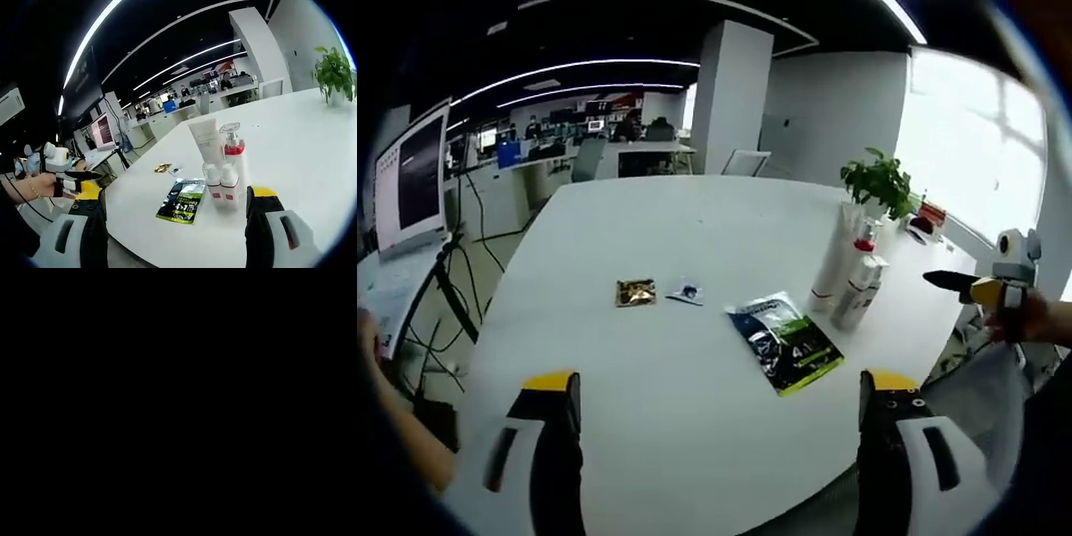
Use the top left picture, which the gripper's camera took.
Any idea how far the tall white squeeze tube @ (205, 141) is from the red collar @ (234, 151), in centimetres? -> 6.2 cm
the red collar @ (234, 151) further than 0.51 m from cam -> no
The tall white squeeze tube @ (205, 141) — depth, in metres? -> 0.243 m
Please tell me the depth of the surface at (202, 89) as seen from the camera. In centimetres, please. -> 519.3 cm
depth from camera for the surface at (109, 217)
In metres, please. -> 0.305 m
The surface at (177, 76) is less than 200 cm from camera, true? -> no
